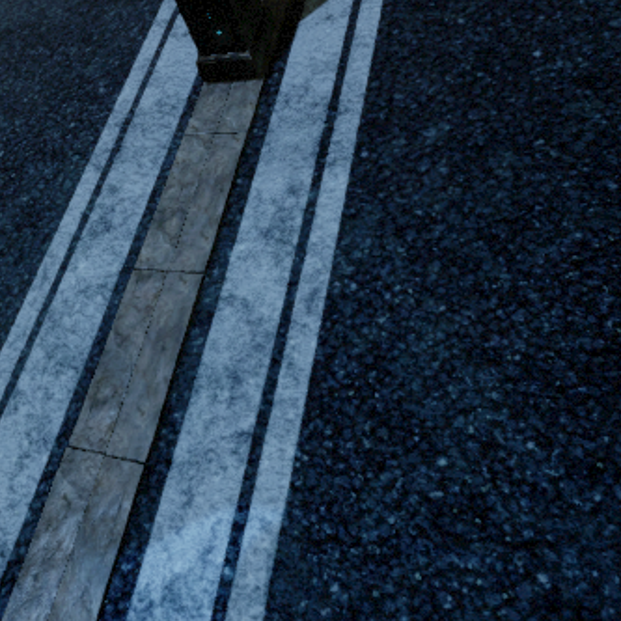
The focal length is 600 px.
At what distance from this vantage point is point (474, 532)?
9.70 feet

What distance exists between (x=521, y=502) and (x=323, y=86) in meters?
3.11

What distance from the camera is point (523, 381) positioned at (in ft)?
10.6

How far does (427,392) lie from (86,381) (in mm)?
2102

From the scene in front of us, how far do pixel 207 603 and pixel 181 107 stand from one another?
3.66 metres

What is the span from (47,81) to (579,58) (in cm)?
458

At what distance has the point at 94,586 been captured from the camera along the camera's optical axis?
314 cm

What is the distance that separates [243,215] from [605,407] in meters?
2.38

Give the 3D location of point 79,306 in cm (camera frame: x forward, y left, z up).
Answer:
(403, 164, 4)

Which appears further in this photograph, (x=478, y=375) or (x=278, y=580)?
(x=478, y=375)

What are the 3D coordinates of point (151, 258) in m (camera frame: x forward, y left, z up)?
(4.06, 1.13, 0.38)

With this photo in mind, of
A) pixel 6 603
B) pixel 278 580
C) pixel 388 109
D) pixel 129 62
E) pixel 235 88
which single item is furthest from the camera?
pixel 129 62

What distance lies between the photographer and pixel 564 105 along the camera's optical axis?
3.94m

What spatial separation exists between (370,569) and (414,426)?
27.9 inches

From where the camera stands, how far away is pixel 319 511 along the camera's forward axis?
3119 mm

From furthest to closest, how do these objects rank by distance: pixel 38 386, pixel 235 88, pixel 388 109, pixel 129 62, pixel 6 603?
1. pixel 129 62
2. pixel 235 88
3. pixel 388 109
4. pixel 38 386
5. pixel 6 603

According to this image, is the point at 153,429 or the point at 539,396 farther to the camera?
the point at 153,429

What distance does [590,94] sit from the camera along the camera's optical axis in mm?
3934

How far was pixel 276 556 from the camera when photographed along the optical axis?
3.06 metres

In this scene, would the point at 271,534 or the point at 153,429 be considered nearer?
the point at 271,534

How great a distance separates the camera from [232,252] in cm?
400

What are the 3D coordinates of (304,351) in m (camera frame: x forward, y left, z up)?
(3.53, 0.06, -0.22)

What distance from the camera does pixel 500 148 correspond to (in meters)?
3.89
